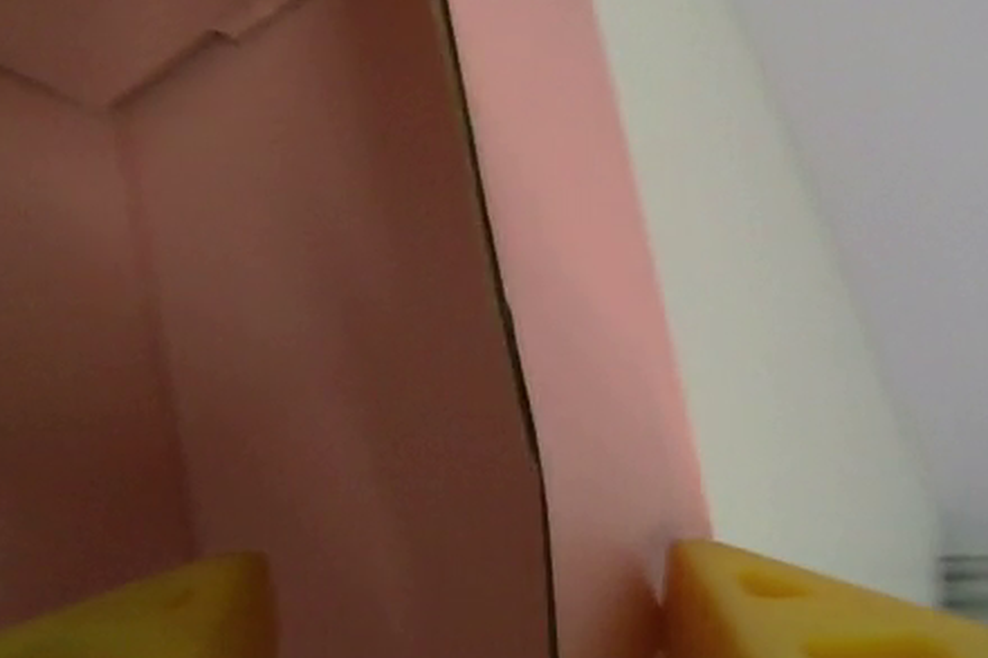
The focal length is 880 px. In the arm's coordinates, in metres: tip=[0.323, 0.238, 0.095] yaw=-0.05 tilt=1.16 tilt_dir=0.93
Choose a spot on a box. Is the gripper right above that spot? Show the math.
Box: pixel (236, 243)
Going straight down, the gripper lands at: (463, 592)
Gap right in the picture ≈ 0.005 m, ignoring height (the point only appears left of the landing spot because of the viewpoint)
Gap up in the picture ≈ 0.058 m
Picture right, in the arm's axes = (cos(yaw), sin(yaw)) = (cos(-0.05), sin(-0.05)) = (0.999, -0.050)
Picture up, in the arm's axes = (-sin(yaw), cos(yaw)) = (0.050, 0.999)
Move = gap right × picture right + gap up × picture up = 0.005 × (0.999, -0.050) + 0.058 × (0.050, 0.999) = (0.008, 0.058) m
Goal = tip + move = (0.323, 0.238) + (0.008, 0.058) = (0.331, 0.296) m
Distance to move = √(0.008² + 0.058²) = 0.059 m
Lined up (within 0.02 m)? 0.059 ≥ 0.02, so no
